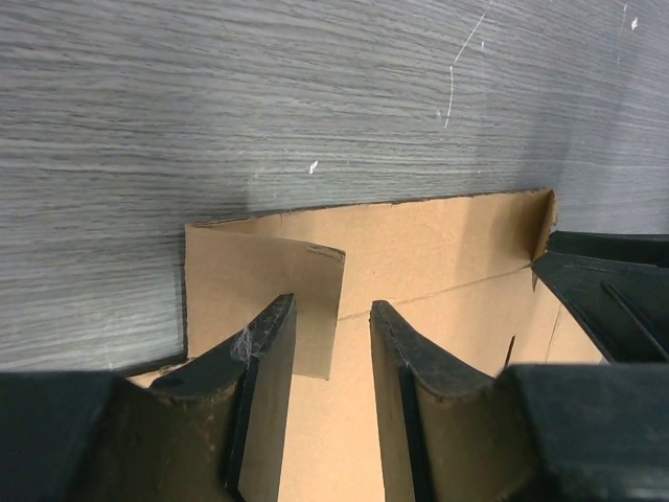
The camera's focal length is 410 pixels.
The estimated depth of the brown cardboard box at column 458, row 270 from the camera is 258 mm.
